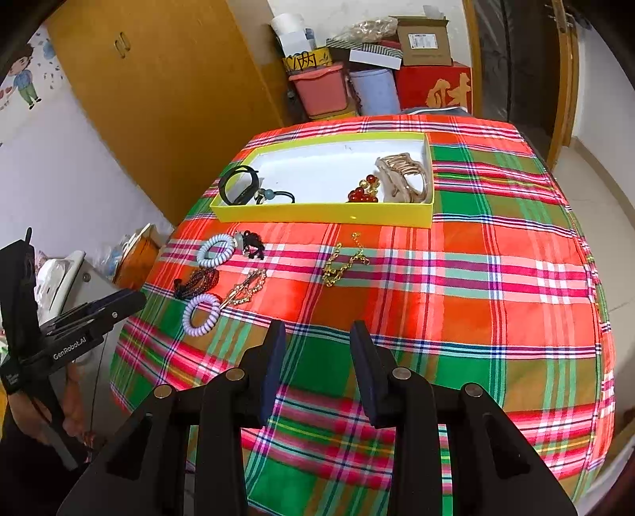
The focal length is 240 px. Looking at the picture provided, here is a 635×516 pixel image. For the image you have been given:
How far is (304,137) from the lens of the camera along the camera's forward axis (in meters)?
0.418

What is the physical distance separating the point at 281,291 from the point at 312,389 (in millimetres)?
98

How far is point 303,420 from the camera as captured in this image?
0.158 meters

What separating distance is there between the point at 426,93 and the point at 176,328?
4.099 ft

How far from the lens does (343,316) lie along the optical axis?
200 mm

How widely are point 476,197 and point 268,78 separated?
29.77 inches

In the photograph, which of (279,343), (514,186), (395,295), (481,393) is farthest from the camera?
(514,186)

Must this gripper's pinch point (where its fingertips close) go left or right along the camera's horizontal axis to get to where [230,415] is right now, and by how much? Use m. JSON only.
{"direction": "left", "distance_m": 0.026}

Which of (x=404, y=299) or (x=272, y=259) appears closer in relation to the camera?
(x=404, y=299)

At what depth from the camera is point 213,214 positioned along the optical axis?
34.9 centimetres

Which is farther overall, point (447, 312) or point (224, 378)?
point (447, 312)

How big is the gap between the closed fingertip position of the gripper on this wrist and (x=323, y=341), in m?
0.067

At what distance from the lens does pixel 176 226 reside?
1.199 m

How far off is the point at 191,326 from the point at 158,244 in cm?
85.6

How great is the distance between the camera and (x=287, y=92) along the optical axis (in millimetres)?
784

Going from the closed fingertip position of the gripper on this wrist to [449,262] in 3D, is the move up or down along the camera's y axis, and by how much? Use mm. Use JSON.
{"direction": "up", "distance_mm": 40}

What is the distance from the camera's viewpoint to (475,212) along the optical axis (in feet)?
0.711

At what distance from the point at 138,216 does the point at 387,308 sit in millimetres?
1267

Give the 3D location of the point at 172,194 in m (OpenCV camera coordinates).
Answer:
(-0.698, -0.349, 1.001)

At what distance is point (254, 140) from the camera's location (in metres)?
0.488

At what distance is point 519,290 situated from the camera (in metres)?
0.159

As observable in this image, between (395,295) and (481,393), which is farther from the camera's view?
(395,295)

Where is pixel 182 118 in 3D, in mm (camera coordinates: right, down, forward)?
(-488, -542, 673)

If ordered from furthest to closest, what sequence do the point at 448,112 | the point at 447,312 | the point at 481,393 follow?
the point at 448,112
the point at 447,312
the point at 481,393

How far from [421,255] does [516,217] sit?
130 millimetres

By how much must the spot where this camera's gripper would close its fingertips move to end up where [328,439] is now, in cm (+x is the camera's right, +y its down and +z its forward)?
(0.8, 8.8, 1.5)

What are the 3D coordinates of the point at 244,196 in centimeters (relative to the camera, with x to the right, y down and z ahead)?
(-10.3, -10.1, 33.1)
